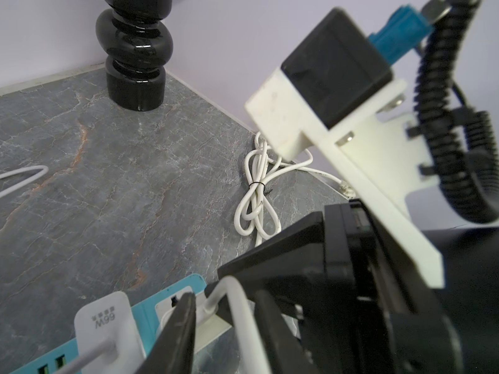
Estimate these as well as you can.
- you're the gripper. is the teal power strip less than 0.054 meters from your fingertips? Return a boolean.
- False
